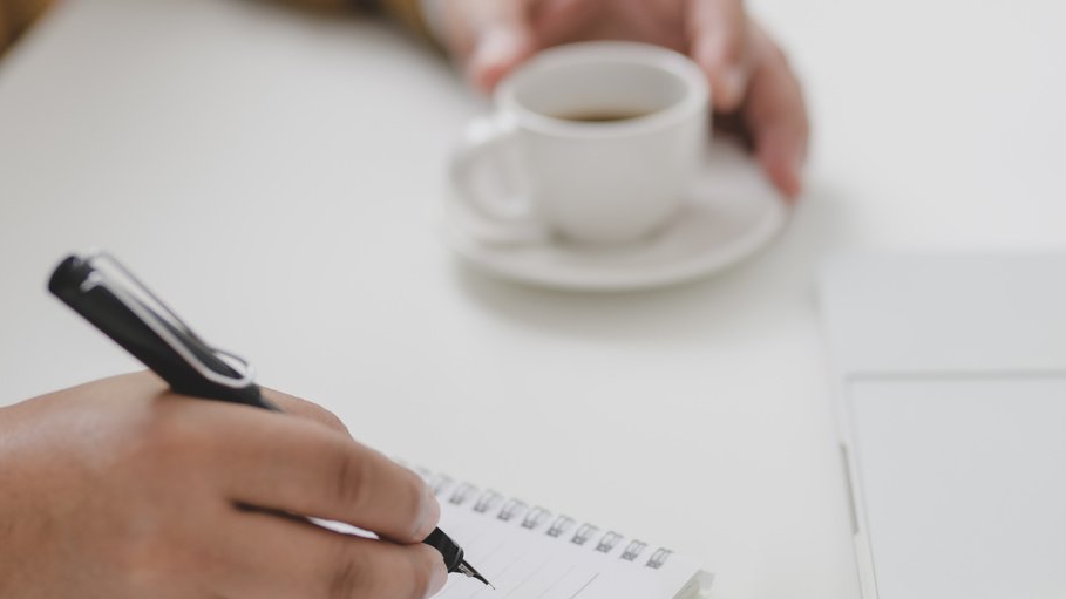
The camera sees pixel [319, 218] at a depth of 30 inches.
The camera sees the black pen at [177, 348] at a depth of 21 inches.
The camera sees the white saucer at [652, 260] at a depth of 29 inches.
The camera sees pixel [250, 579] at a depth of 21 inches.
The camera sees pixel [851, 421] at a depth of 26 inches.
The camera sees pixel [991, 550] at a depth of 24 inches.
